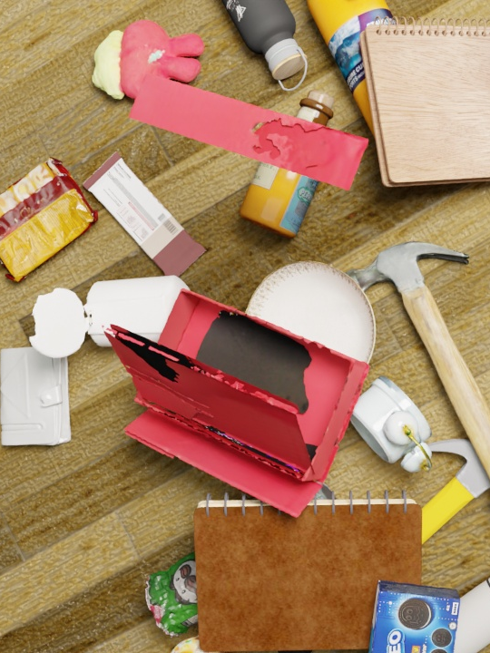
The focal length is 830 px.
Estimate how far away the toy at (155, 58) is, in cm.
93.9
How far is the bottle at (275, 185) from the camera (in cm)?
90.0
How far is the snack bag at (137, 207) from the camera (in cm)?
95.1
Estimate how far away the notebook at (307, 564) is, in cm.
84.0
